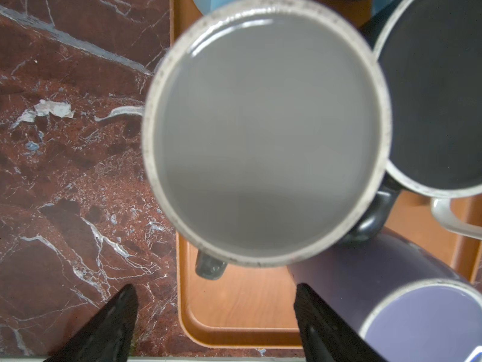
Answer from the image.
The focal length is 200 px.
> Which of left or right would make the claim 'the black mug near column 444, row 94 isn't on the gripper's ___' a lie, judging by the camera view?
right
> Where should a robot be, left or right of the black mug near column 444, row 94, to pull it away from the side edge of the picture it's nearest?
left
